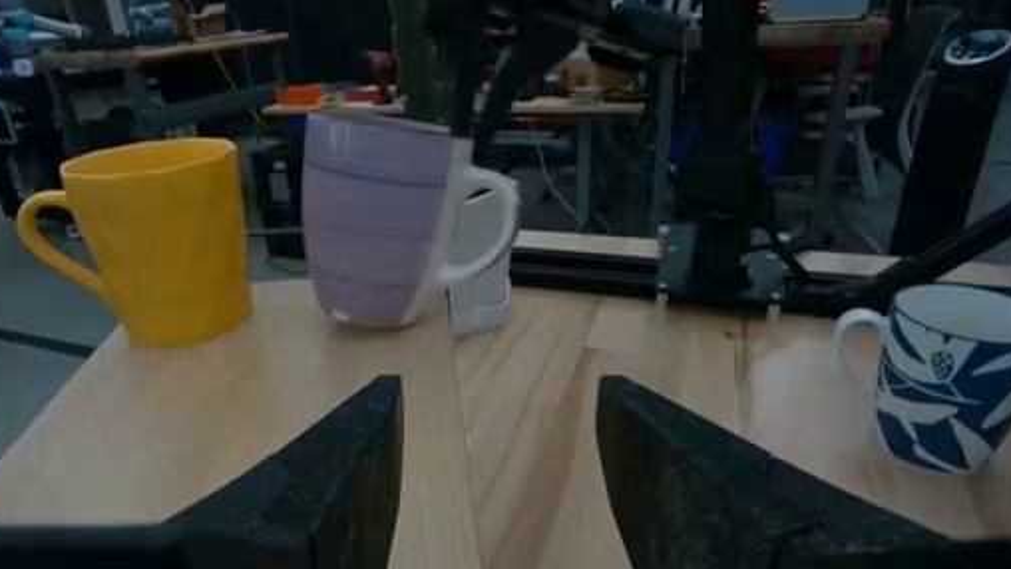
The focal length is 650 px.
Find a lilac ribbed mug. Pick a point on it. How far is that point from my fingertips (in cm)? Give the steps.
Where the fingertips would meet: pixel (511, 411), depth ≈ 11.0 cm
Lilac ribbed mug: pixel (385, 219), depth ≈ 31.7 cm
Ahead = object depth - fingertip depth = 31.7 - 11.0 = 20.7 cm
Right of the fingertips ≈ -4.3 cm
Down from the fingertips ≈ -5.8 cm
Distance = √(ahead² + right² + down²) = √(20.7² + (-4.3)² + (-5.8)²) = 21.9 cm
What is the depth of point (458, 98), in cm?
32.8
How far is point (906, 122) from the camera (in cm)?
215.7
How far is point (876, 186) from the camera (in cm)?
247.2
